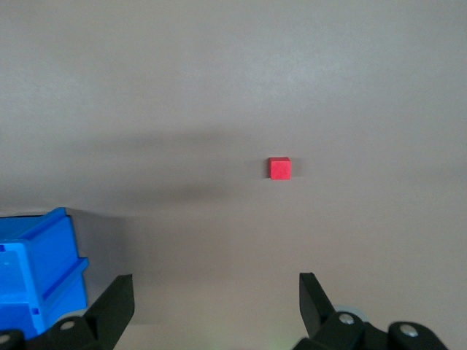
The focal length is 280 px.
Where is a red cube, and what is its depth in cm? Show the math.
Location: (279, 164)
Edge pixels: (280, 157), (280, 179)
Span in pixels = 179 - 157 = 22 px
Physical span ~ 3.9 cm
Distance = focal length * physical span / span in pixels = 280 * 3.9 / 22 = 49.6 cm
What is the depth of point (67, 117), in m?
0.52
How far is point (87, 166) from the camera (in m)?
0.55
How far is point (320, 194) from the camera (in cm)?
54.4
